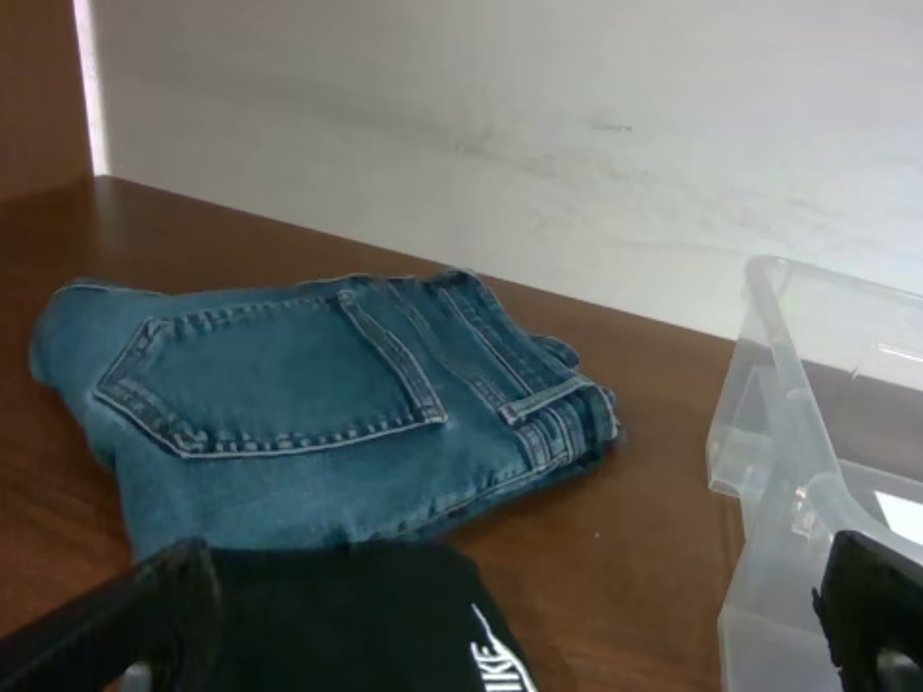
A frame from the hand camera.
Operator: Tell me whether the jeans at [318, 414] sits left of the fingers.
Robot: Yes.
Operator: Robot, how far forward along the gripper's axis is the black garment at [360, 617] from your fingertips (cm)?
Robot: 10.1
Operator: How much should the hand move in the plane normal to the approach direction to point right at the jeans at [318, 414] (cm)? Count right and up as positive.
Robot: -10.4, -9.4
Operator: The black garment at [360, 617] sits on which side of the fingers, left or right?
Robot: left
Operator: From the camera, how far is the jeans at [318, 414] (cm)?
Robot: 31.1
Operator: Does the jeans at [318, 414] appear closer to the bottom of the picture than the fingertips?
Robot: No.
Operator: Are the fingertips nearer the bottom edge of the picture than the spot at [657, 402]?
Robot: Yes.
